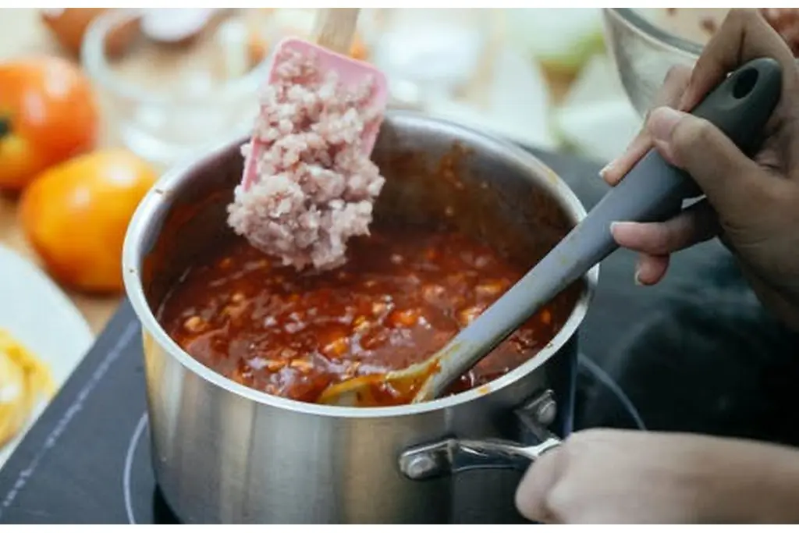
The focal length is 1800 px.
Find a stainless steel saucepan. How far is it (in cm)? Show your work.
Location: (353, 444)
Edges: (155, 467), (584, 214)
Apparent span = √((584 − 155)² + (467 − 214)²) = 498 px
Actual span ≈ 18.5 cm
Distance from the camera = focal length × actual span / apparent span = 1800 × 18.5 / 498 = 66.9 cm
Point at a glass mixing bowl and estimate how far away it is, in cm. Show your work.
Location: (644, 53)
Edges: (616, 8), (662, 84)
Apparent span = √((662 − 616)² + (84 − 8)²) = 89 px
Actual span ≈ 4.3 cm
Distance from the camera = focal length × actual span / apparent span = 1800 × 4.3 / 89 = 87.0 cm
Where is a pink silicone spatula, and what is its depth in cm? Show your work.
Location: (328, 61)
Edges: (246, 189), (360, 9)
Apparent span = √((360 − 246)² + (189 − 9)²) = 213 px
Actual span ≈ 8.8 cm
Distance from the camera = focal length × actual span / apparent span = 1800 × 8.8 / 213 = 74.4 cm
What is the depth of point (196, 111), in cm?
97.5
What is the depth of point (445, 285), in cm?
77.9
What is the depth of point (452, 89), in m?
1.028
